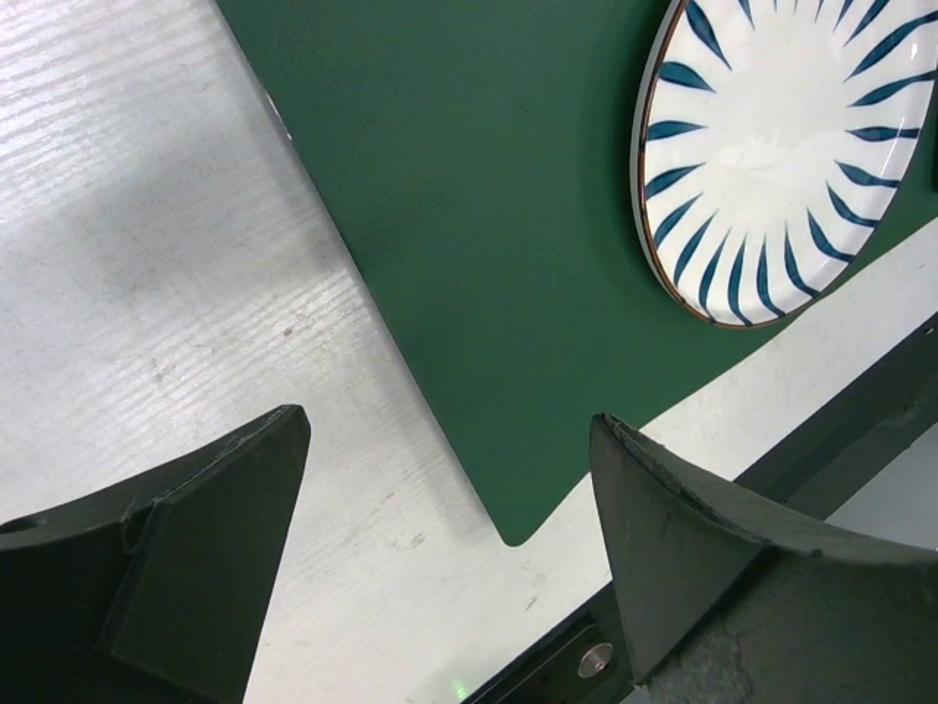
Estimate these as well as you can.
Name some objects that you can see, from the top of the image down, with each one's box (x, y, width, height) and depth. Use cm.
white blue patterned plate: [632, 0, 306, 327]; 28.4 cm
green placemat: [220, 0, 718, 544]; 22.2 cm

